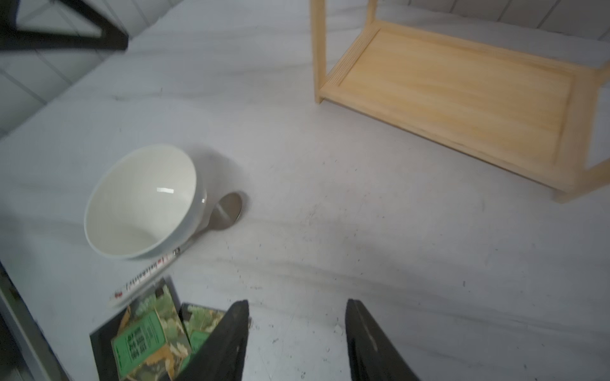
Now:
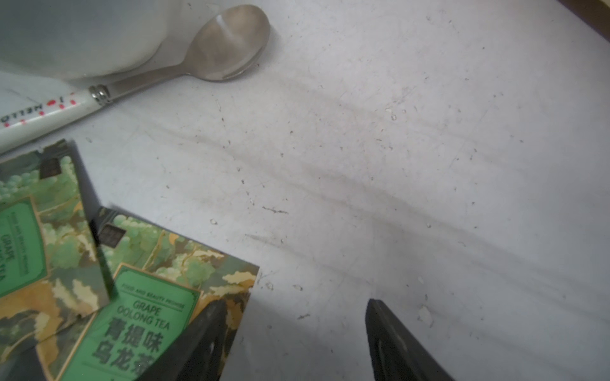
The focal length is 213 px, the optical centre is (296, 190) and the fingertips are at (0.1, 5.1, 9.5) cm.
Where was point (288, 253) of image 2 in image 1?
[264, 308]
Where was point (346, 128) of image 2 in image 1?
[287, 236]
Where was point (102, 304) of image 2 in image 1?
[189, 352]
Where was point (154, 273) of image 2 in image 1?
[205, 330]
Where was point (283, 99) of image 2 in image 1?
[254, 229]
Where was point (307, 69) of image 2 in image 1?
[264, 210]
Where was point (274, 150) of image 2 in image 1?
[253, 257]
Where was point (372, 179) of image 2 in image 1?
[302, 259]
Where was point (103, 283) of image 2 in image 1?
[188, 342]
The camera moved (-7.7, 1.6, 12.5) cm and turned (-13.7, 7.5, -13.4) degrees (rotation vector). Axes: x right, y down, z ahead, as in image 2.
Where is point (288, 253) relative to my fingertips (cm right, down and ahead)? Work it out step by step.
Match in image 1: (264, 308)
Lens distortion: small
Corrected for the turn = (264, 308) rotated by (13.7, -7.5, 13.4) degrees = (220, 239)
Disparity in x = 220 − 288 = -68 px
Pixels from centre = 220 − 296 = -76 px
Depth = (focal length × move right − pixels from centre × move ahead) ÷ disparity = (213 × (-7.7) − (-76) × 12.5) ÷ (-68) = (-1640.1 − (-950)) ÷ (-68) = -690.1 ÷ (-68) = 10.1 cm
Right of the camera ≈ -0.4 cm
Down from the camera ≈ 2.8 cm
Offset = (right, down, depth) − fingertips = (-0.4, 2.8, 10.1) − (0.1, 5.1, 9.5) = (-0.5, -2.3, 0.6) cm
Between the fingers? no
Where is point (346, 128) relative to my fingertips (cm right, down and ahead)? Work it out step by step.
Match in image 1: (287, 236)
Lens distortion: small
Corrected for the turn = (287, 236) rotated by (13.7, -7.5, 13.4) degrees = (255, 179)
Disparity in x = 255 − 346 = -91 px
Pixels from centre = 255 − 296 = -41 px
Depth = (focal length × move right − pixels from centre × move ahead) ÷ disparity = (213 × (-7.7) − (-41) × 12.5) ÷ (-91) = (-1640.1 − (-512.5)) ÷ (-91) = -1127.6 ÷ (-91) = 12.4 cm
Right of the camera ≈ 2.9 cm
Down from the camera ≈ -3.4 cm
Offset = (right, down, depth) − fingertips = (2.9, -3.4, 12.4) − (0.1, 5.1, 9.5) = (2.8, -8.5, 2.9) cm
Between the fingers? no
